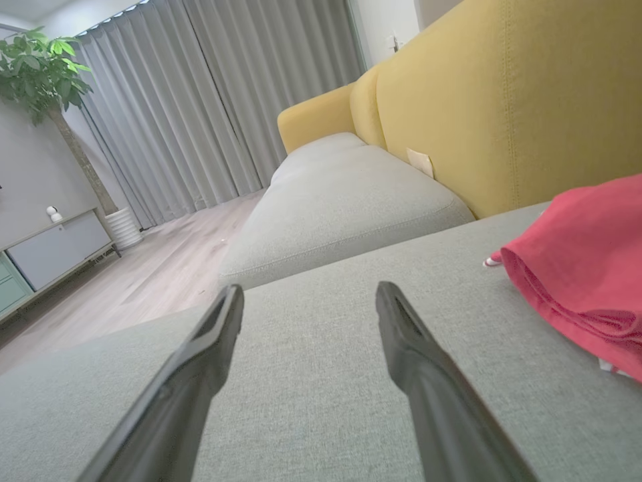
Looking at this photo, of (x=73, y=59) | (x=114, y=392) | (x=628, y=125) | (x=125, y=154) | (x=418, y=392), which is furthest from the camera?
(x=125, y=154)

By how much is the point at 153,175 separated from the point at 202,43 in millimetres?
1495

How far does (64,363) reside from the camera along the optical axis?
17.49 inches

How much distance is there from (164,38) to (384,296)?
13.539 feet

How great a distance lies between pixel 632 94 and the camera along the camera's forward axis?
0.490m

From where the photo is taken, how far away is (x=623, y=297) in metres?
0.201

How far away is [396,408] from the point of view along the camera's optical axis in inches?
8.24

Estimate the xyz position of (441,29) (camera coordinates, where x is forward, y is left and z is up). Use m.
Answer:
(0.721, -0.248, 0.439)

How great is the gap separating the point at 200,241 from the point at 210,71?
200.0cm

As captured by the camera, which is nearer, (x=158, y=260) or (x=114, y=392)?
(x=114, y=392)

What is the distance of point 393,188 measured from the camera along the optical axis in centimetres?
77.4

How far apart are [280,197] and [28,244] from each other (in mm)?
2090

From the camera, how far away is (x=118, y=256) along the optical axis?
297.1cm

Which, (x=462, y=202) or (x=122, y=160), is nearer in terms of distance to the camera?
(x=462, y=202)

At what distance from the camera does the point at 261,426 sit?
0.225 metres

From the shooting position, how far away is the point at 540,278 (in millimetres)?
222

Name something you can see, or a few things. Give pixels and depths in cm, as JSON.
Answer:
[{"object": "potted plant", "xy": [37, 74], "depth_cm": 260.7}, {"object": "garment", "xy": [619, 268], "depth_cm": 21.6}]

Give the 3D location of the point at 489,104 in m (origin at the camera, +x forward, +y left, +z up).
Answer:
(0.549, -0.268, 0.216)
